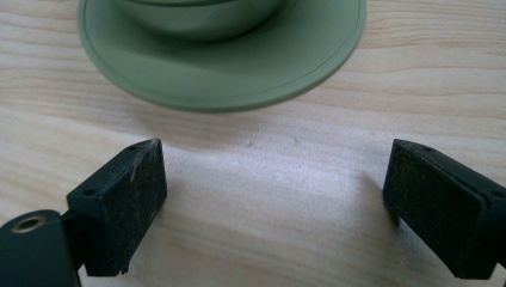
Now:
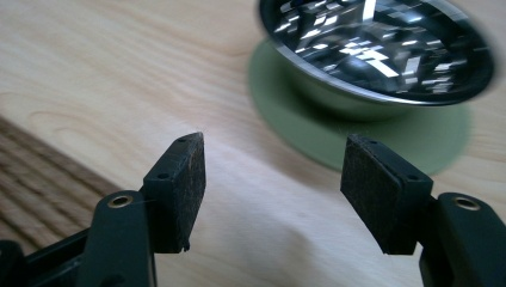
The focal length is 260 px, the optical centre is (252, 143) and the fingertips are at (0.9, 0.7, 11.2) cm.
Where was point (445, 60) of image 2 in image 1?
out of view
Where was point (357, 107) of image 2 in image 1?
[209, 18]
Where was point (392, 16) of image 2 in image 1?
out of view
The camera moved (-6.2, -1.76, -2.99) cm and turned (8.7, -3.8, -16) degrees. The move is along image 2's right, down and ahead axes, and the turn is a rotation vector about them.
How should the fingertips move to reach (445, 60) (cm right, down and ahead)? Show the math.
In image 1: out of view, so can't triangulate
Depth by eye ≈ 16.5 cm
Right of the camera ≈ 12.4 cm
Down from the camera ≈ -5.3 cm
Offset = (right, down, depth) - fingertips = (12.4, -5.3, 16.5) - (0.9, 0.7, 11.2) = (11.5, -6.0, 5.3) cm
Between the fingers? no
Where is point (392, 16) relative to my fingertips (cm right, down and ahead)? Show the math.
In image 1: out of view, so can't triangulate
Depth by eye ≈ 18.9 cm
Right of the camera = (x - centre x) * depth / focal length = (392 - 252) * 18.9 / 260 = 10.2 cm
Down from the camera = (y - centre y) * depth / focal length = (16 - 143) * 18.9 / 260 = -9.2 cm
Offset = (right, down, depth) - fingertips = (10.2, -9.2, 18.9) - (0.9, 0.7, 11.2) = (9.3, -9.9, 7.7) cm
Between the fingers? no
